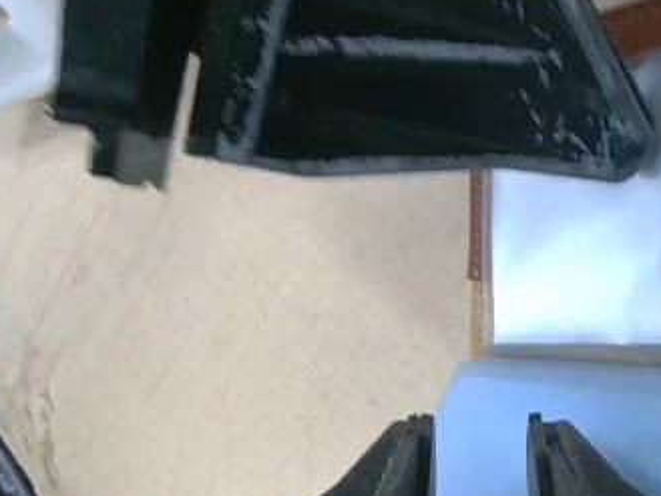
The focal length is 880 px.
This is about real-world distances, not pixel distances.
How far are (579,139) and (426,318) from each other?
0.078 meters

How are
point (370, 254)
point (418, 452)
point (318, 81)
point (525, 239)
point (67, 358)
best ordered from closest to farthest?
point (418, 452) < point (318, 81) < point (525, 239) < point (370, 254) < point (67, 358)

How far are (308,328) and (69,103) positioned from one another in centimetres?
14.9

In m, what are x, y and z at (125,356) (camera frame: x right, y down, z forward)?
(-0.073, 0.040, 0.337)

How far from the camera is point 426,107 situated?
15.2cm

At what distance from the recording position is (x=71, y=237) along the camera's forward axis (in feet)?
1.221

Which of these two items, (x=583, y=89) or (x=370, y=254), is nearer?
(x=583, y=89)

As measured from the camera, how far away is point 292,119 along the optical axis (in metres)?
0.145

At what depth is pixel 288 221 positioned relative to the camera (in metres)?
0.269

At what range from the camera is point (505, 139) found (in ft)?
0.521

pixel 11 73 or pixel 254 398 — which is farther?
pixel 11 73

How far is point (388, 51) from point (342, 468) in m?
0.140

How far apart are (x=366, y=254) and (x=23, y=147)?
0.734 ft

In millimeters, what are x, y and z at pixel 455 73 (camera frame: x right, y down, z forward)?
(21, -30, 148)

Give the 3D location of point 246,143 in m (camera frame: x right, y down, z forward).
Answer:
(-0.012, -0.016, 0.139)

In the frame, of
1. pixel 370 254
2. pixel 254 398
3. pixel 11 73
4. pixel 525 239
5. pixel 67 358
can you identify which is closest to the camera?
pixel 525 239

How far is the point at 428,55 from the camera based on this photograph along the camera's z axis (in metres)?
0.144

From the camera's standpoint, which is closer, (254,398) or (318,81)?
(318,81)

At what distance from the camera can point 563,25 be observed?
0.143m

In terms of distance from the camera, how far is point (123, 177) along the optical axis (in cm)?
12.3

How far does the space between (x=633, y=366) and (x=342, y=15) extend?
0.315ft

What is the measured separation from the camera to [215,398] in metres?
0.294

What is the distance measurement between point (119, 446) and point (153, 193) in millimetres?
94
